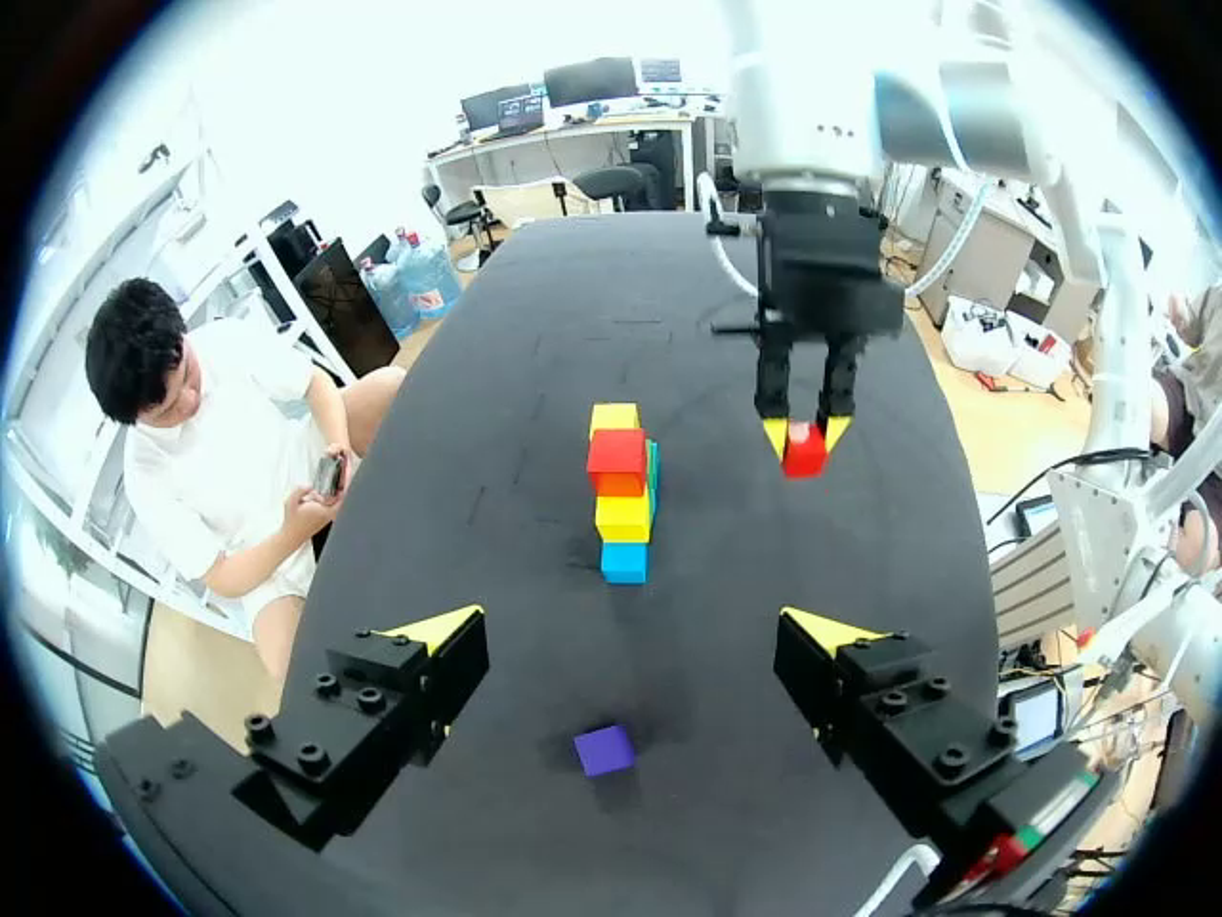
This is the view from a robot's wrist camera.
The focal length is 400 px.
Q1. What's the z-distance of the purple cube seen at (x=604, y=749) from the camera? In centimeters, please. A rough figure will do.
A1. 21 centimeters, roughly.

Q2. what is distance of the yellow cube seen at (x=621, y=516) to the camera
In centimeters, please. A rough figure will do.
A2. The depth is 24 centimeters.

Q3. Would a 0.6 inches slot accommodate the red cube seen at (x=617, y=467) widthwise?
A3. no

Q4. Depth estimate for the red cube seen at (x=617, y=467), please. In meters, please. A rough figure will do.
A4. Somewhere near 0.22 meters.

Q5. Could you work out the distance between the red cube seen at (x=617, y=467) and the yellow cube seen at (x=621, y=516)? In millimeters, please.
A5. approx 33 millimeters

